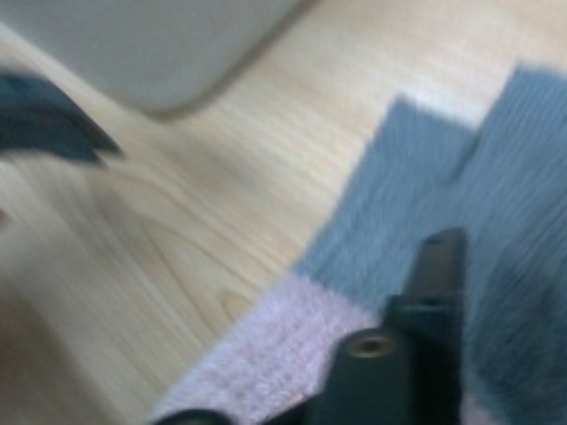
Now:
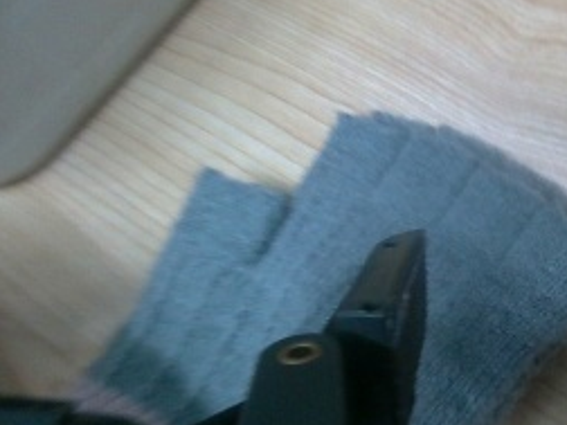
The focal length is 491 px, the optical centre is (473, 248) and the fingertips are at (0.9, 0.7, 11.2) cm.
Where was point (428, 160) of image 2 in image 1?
out of view
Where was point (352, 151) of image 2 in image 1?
[530, 99]
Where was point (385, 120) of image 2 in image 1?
[555, 78]
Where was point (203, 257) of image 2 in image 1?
[399, 178]
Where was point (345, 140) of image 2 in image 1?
[520, 91]
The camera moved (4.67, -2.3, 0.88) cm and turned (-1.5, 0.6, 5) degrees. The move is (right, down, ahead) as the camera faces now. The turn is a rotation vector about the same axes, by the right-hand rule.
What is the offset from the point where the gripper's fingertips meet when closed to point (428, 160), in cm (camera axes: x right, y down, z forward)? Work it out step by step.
Same point in image 1: out of view, so can't triangulate
Depth by eye ≈ 13.2 cm
Right of the camera = (x − centre x) × depth / focal length = (428 − 473) × 13.2 / 491 = -1.2 cm
Down from the camera = (y − centre y) × depth / focal length = (160 − 248) × 13.2 / 491 = -2.4 cm
From the fingertips = (right, down, depth) − fingertips = (-1.2, -2.4, 13.2) − (0.9, 0.7, 11.2) = (-2.1, -3.1, 2.0) cm
Is that point where the fingertips would close? no
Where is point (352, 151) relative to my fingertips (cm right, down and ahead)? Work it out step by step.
Same point in image 1: (530, 99)
Lens distortion: small
Without the rotation = (530, 99) rotated by (1.5, -0.6, -5) degrees = (511, 81)
Disparity in x = 511 − 352 = 159 px
Pixels from centre = 511 − 473 = 38 px
Depth = (focal length × move right − pixels from centre × move ahead) / disparity = (491 × 4.67 − 38 × 0.88) / 159 = (2292.97 − 33.44) / 159 = 2259.53 / 159 = 14.2 cm
Right of the camera = (x − centre x) × depth / focal length = (352 − 473) × 14.2 / 491 = -3.5 cm
Down from the camera = (y − centre y) × depth / focal length = (151 − 248) × 14.2 / 491 = -2.8 cm
From the fingertips = (right, down, depth) − fingertips = (-3.5, -2.8, 14.2) − (0.9, 0.7, 11.2) = (-4.4, -3.5, 3.0) cm
Is that point where the fingertips would close? no
